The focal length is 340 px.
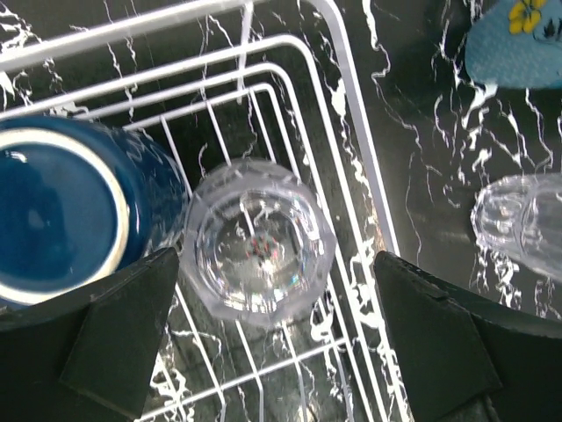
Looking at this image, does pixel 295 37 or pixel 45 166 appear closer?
pixel 45 166

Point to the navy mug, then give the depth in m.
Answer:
(62,207), 0.137 m

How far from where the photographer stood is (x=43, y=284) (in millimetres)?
137

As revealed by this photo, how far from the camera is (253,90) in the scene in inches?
9.62

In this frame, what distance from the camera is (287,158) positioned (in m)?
0.256

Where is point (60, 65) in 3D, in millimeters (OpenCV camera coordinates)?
(-144, -96, 219)

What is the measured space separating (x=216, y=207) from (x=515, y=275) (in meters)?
0.302

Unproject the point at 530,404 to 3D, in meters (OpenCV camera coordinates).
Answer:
(0.046, 0.035, 0.063)

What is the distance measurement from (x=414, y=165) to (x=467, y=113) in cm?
6.3

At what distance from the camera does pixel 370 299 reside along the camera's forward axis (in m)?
0.287

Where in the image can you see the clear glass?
[259, 251]

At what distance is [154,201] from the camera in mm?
154

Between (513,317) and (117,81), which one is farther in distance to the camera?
(117,81)

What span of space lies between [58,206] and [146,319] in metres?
0.064

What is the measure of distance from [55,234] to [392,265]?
0.135m

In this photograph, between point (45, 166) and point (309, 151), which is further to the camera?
point (309, 151)

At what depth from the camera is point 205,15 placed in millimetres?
231

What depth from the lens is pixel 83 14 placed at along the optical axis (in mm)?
217

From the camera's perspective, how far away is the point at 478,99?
0.280m
